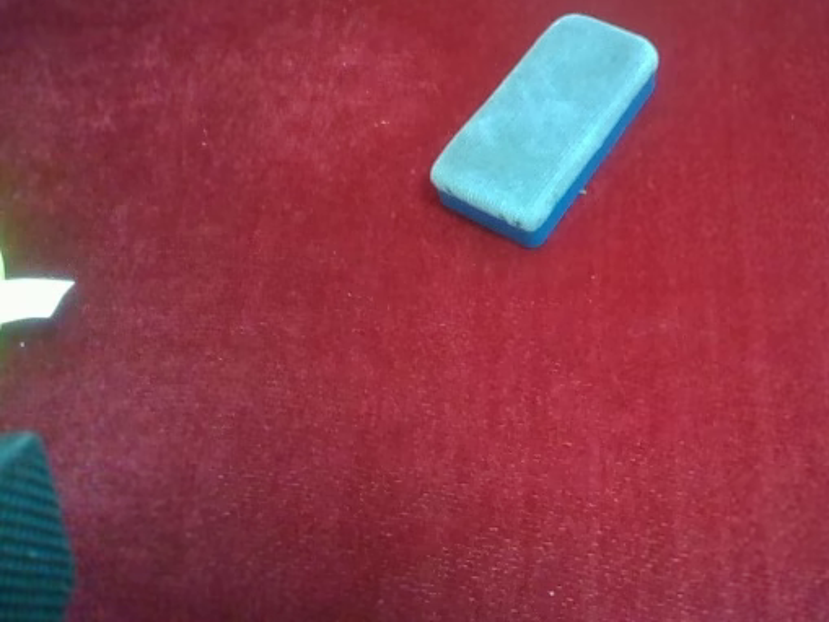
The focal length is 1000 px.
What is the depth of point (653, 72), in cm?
45.8
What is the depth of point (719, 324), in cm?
40.5
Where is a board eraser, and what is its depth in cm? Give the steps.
Pixel: (548, 126)
Endpoints: (498, 86), (600, 162)
Span in pixels = sqrt((600 - 498)^2 + (162 - 86)^2) = 127 px
True span: about 5.7 cm
Distance = focal length * true span / span in pixels = 1000 * 5.7 / 127 = 44.9 cm
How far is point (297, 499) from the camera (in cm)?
37.7
